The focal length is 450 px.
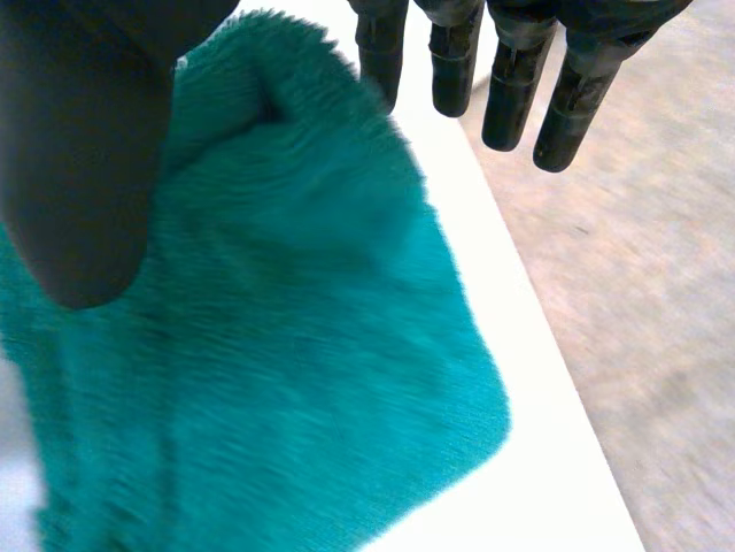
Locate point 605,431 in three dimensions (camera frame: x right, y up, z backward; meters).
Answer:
(0.302, -0.199, -0.559)

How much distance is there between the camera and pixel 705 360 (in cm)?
51.8

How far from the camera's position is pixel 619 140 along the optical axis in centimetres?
65.2

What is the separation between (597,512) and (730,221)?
1.235 ft

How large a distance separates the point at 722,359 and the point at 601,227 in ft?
0.715

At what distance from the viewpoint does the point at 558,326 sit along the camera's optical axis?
63.2cm

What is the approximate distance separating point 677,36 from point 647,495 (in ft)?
2.036

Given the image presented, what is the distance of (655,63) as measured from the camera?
651 mm

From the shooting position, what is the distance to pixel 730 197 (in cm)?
54.6

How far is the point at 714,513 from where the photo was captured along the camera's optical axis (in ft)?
1.566

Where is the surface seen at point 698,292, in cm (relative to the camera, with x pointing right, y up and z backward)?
(40.4, -2.5, -54.0)

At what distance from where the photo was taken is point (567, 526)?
412 millimetres

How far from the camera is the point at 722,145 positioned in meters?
0.567

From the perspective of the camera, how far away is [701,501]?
48.6cm

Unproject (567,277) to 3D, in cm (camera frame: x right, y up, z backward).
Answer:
(29.1, -0.8, -64.3)

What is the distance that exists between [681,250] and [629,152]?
0.532ft

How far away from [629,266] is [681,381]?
154 millimetres

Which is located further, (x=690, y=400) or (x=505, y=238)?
(x=505, y=238)

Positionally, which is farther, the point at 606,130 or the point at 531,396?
the point at 606,130

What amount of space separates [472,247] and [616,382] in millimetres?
249

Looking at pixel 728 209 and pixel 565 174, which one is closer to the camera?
pixel 728 209
